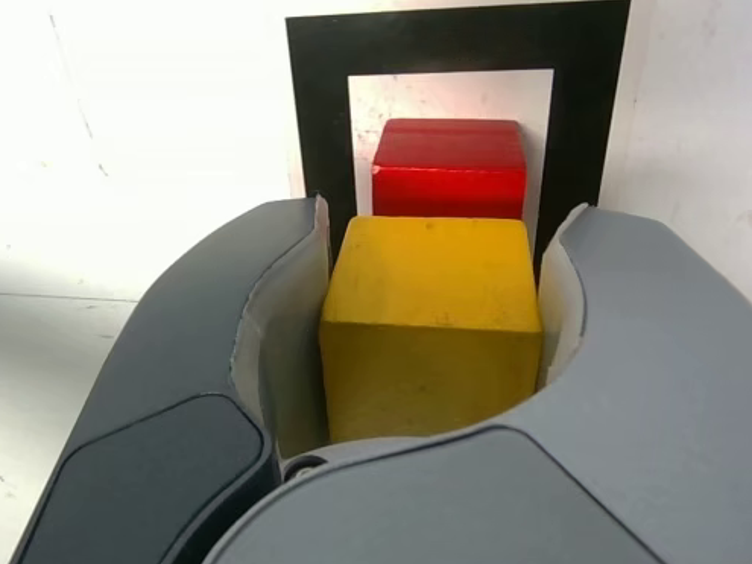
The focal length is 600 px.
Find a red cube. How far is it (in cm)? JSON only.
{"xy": [448, 169], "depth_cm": 15.4}
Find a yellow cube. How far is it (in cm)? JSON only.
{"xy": [432, 318], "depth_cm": 10.9}
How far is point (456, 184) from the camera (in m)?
0.155
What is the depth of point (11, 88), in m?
0.210
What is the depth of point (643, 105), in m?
0.174
